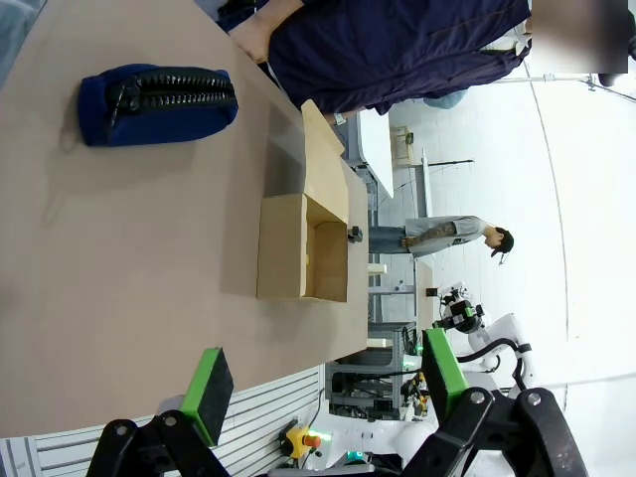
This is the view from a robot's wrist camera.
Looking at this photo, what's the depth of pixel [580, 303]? 331.9 cm from the camera.
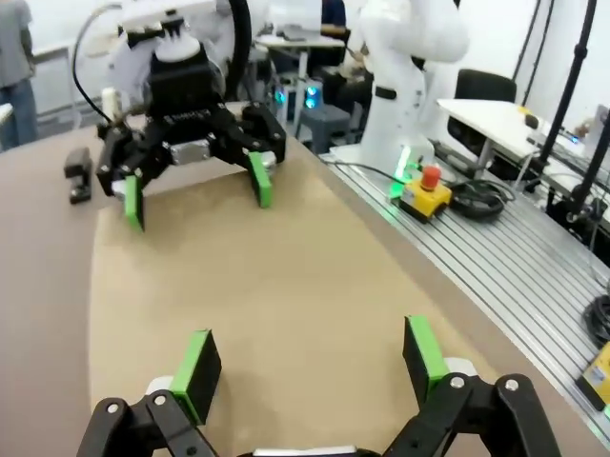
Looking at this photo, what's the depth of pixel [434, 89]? 247.5 cm from the camera.
